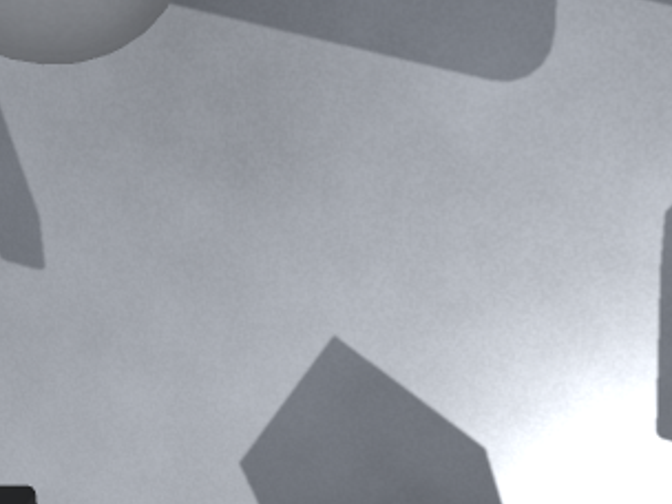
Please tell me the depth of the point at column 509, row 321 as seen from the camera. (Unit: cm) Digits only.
14.9

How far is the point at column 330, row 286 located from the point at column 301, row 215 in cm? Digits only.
1.3

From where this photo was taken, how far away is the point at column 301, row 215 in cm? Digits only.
15.4

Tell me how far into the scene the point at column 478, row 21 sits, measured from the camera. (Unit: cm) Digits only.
13.8

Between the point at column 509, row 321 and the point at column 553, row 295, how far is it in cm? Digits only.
0.9

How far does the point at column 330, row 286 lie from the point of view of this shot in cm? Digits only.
15.6

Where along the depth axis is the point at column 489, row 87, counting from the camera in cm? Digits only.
14.0

